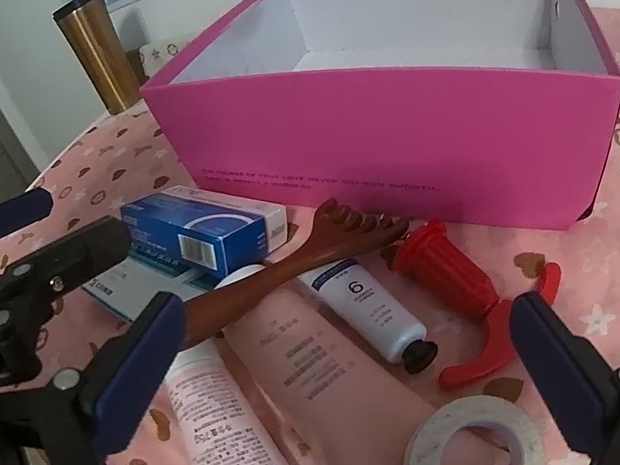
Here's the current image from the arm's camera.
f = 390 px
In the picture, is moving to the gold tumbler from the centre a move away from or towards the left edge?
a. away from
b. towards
b. towards

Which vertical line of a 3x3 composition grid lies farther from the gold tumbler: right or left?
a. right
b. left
a. right

